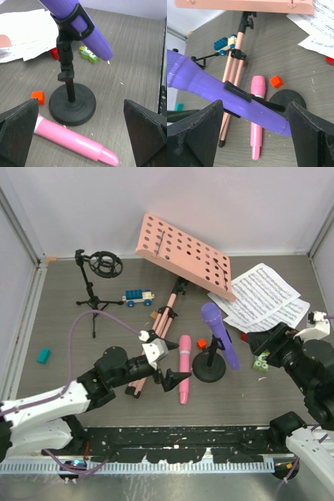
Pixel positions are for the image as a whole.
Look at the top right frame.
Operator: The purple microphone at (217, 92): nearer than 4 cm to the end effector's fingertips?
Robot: No
